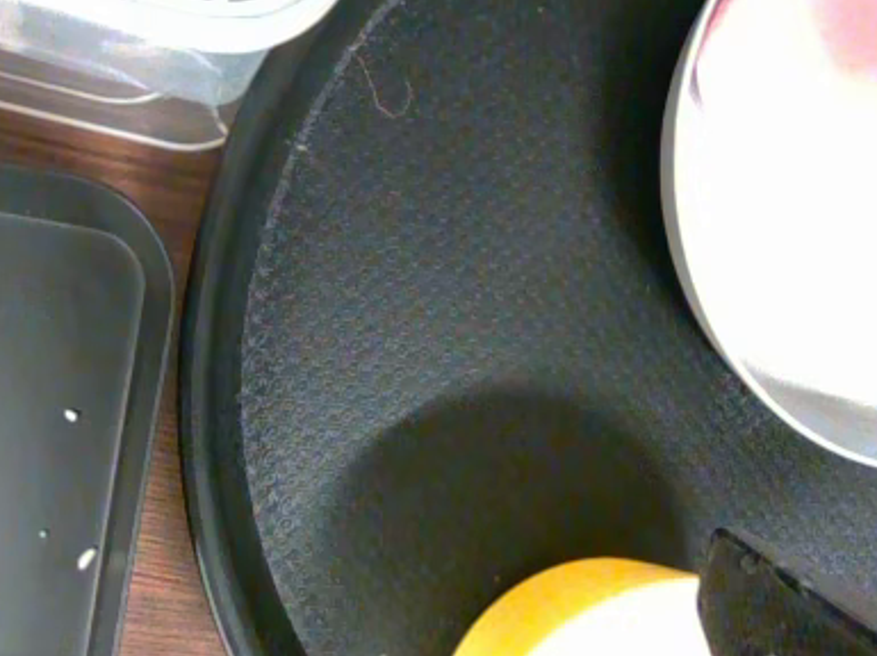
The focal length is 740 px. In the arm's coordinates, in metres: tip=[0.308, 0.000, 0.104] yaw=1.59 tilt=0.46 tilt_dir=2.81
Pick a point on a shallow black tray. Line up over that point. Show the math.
Shallow black tray: at (19, 335)
Going straight down, the gripper lands at: (277, 420)
Offset right in the picture ≈ -0.067 m
Offset up in the picture ≈ 0.023 m
Picture right, in the arm's axes = (cos(yaw), sin(yaw)) = (cos(1.59), sin(1.59)) = (-0.019, 1.000)
Picture up, in the arm's axes = (-sin(yaw), cos(yaw)) = (-1.000, -0.019)
Move = offset right × picture right + offset up × picture up = -0.067 × (-0.019, 1.000) + 0.023 × (-1.000, -0.019) = (-0.022, -0.067) m
Target = tip + move = (0.308, 0.000) + (-0.022, -0.067) = (0.286, -0.067) m
Distance to move = √((-0.022)² + (-0.067)²) = 0.071 m
Lined up before the move (within 0.02 m)? 0.071 ≥ 0.02, so no
